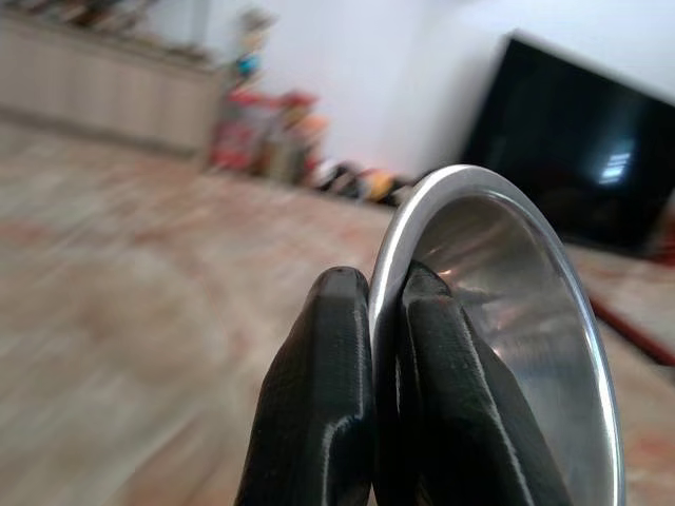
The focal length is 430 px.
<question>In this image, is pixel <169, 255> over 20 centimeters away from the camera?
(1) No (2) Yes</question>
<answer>2</answer>
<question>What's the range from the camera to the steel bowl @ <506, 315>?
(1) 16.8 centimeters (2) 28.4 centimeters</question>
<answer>1</answer>
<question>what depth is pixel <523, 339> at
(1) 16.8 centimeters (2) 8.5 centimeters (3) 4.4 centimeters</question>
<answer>1</answer>
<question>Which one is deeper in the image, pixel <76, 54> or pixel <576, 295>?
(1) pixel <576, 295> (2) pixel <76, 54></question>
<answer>2</answer>
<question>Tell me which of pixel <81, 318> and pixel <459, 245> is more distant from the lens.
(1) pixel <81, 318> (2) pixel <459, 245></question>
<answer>1</answer>
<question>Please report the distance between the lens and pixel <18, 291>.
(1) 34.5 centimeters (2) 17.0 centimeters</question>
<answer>1</answer>
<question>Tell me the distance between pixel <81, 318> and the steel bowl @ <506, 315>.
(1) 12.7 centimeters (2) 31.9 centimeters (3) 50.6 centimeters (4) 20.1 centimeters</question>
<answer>2</answer>
